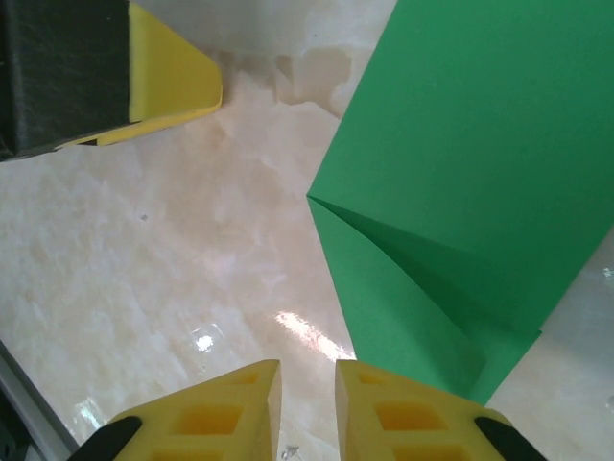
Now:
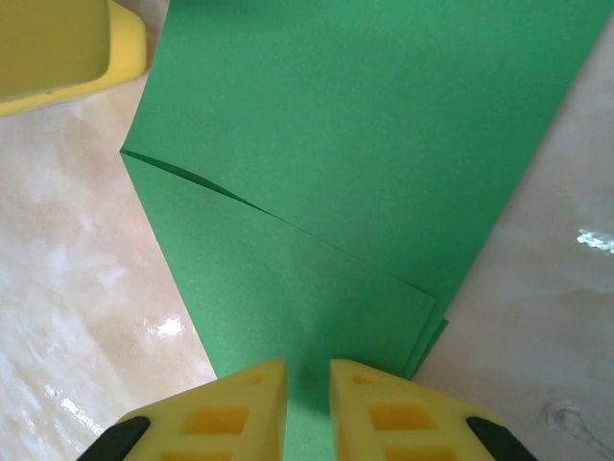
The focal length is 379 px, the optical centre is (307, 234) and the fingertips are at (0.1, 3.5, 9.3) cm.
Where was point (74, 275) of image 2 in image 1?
[239, 276]
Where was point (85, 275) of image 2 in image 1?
[249, 277]
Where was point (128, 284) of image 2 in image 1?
[285, 287]
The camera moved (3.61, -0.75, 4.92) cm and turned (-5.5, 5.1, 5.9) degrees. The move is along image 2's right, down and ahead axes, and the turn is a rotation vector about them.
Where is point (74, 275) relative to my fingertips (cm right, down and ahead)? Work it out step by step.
Match in image 1: (239, 276)
Lens distortion: small
Corrected for the turn = (239, 276) rotated by (5.5, -5.1, -5.9) degrees = (207, 249)
Parallax in x = 207 - 74 = 133 px
Pixels from centre = 207 - 307 = -100 px
Depth = (focal length * move right - pixels from centre * move ahead) / parallax = (379 * 3.61 - (-100) * 4.92) / 133 = (1368.19 - (-492)) / 133 = 1860.19 / 133 = 14.0 cm
Right of the camera = (x - centre x) * depth / focal length = (74 - 307) * 14.0 / 379 = -8.6 cm
Down from the camera = (y - centre y) * depth / focal length = (275 - 234) * 14.0 / 379 = 1.5 cm
From the fingertips = (right, down, depth) - fingertips = (-8.6, 1.5, 14.0) - (0.1, 3.5, 9.3) = (-8.7, -2.0, 4.7) cm
Is that point where the fingertips would close? no
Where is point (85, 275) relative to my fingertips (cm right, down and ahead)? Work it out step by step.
Match in image 1: (249, 277)
Lens distortion: small
Corrected for the turn = (249, 277) rotated by (5.5, -5.1, -5.9) degrees = (217, 248)
Parallax in x = 217 - 85 = 132 px
Pixels from centre = 217 - 307 = -90 px
Depth = (focal length * move right - pixels from centre * move ahead) / parallax = (379 * 3.61 - (-90) * 4.92) / 132 = (1368.19 - (-442.8)) / 132 = 1810.99 / 132 = 13.7 cm
Right of the camera = (x - centre x) * depth / focal length = (85 - 307) * 13.7 / 379 = -8.0 cm
Down from the camera = (y - centre y) * depth / focal length = (275 - 234) * 13.7 / 379 = 1.5 cm
From the fingertips = (right, down, depth) - fingertips = (-8.0, 1.5, 13.7) - (0.1, 3.5, 9.3) = (-8.1, -2.0, 4.4) cm
Is that point where the fingertips would close? no
